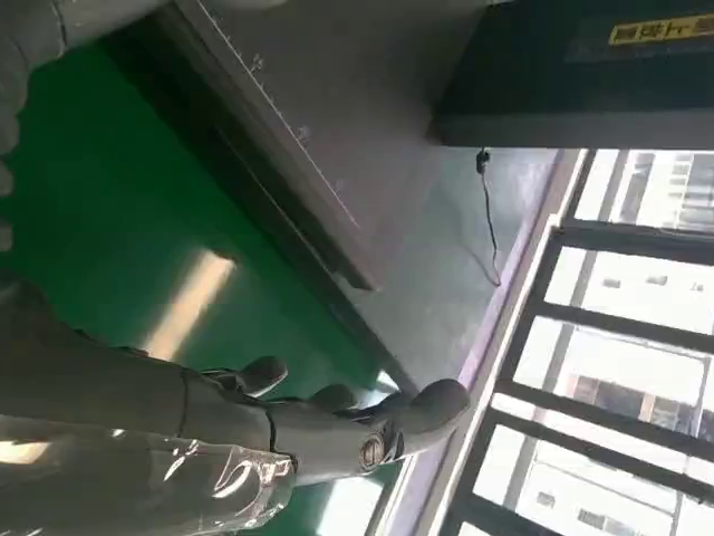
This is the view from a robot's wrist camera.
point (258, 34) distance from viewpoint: 26 centimetres
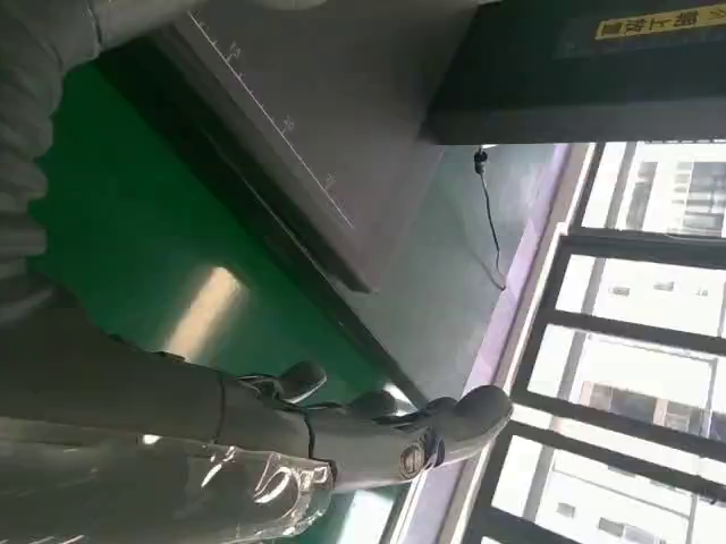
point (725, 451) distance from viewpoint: 248 centimetres
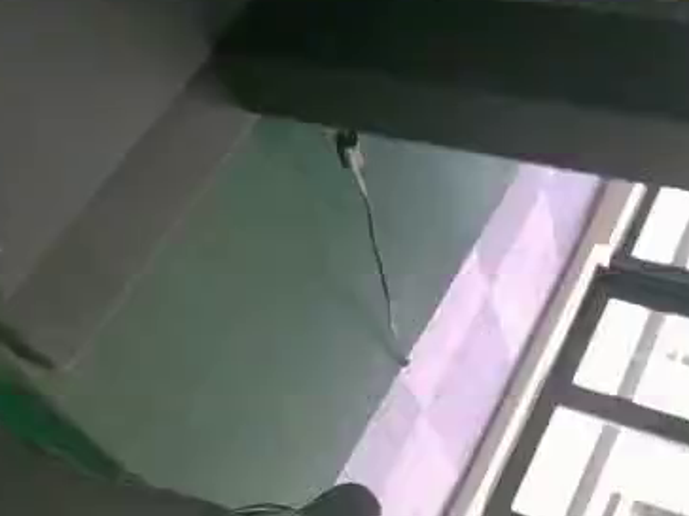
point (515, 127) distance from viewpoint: 33 centimetres
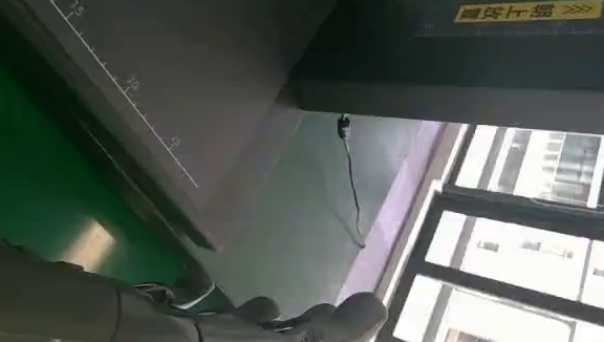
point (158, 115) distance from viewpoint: 29 centimetres
